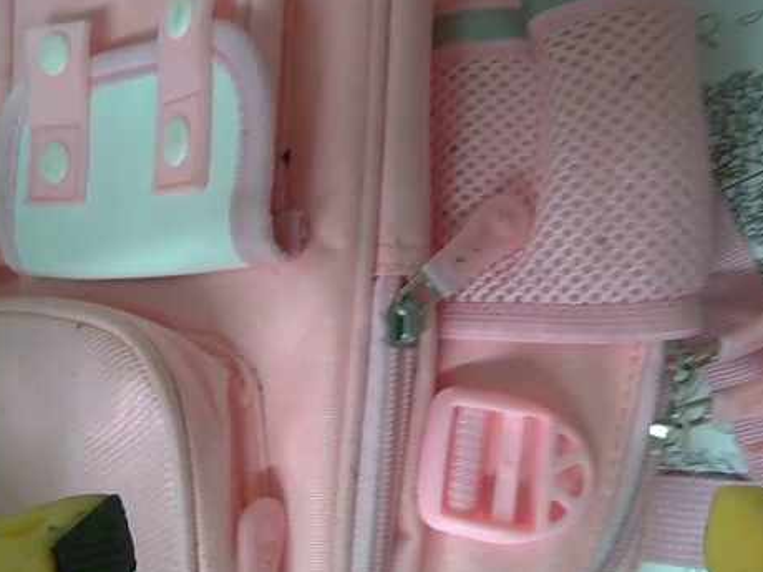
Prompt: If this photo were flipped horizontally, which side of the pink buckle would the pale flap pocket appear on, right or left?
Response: right

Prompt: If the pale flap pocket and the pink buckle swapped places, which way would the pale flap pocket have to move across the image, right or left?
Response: right

